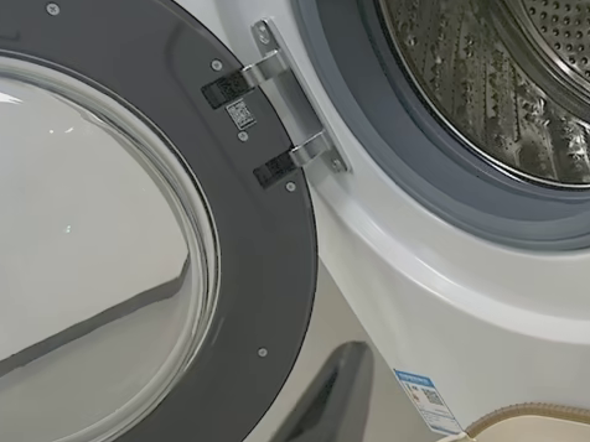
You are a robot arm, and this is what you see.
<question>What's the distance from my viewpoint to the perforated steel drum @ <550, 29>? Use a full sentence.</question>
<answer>The perforated steel drum @ <550, 29> is at a depth of 61.0 cm.</answer>
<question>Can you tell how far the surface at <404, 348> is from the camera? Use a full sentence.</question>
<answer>The depth of the surface at <404, 348> is 67.5 cm.</answer>
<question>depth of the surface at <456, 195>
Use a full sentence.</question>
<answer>The range from the camera to the surface at <456, 195> is 48.3 cm.</answer>
